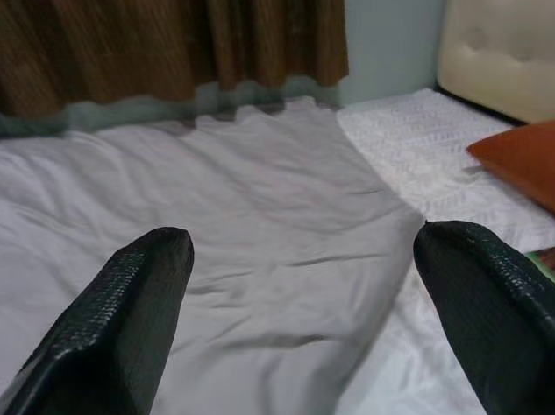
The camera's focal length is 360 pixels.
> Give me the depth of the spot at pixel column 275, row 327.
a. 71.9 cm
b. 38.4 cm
b
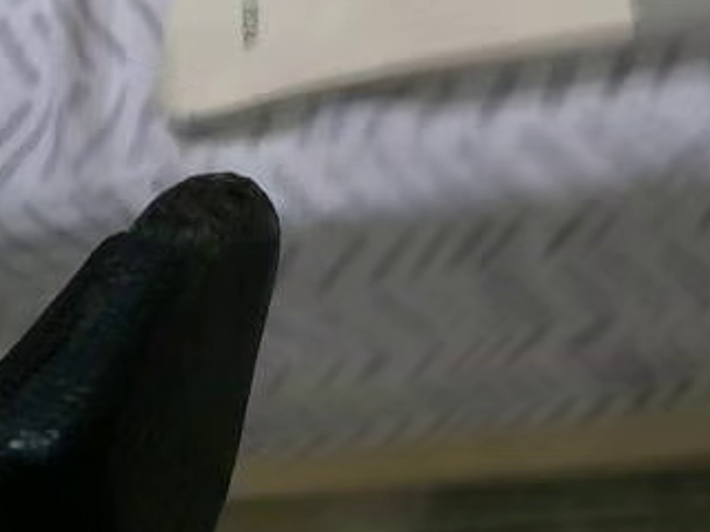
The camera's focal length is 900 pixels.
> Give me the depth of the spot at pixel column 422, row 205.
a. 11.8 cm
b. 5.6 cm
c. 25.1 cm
c
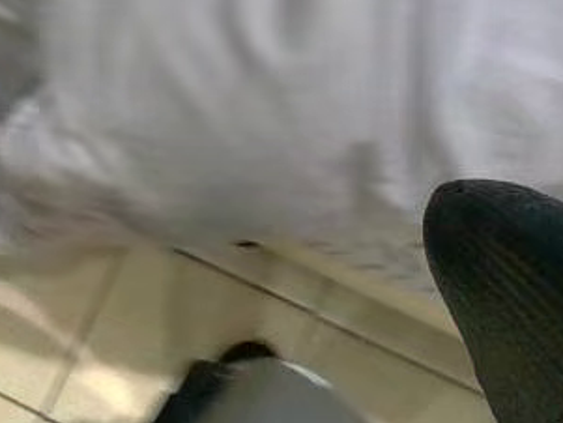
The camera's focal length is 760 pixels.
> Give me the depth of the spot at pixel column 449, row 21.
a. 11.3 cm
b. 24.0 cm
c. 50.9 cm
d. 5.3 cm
b
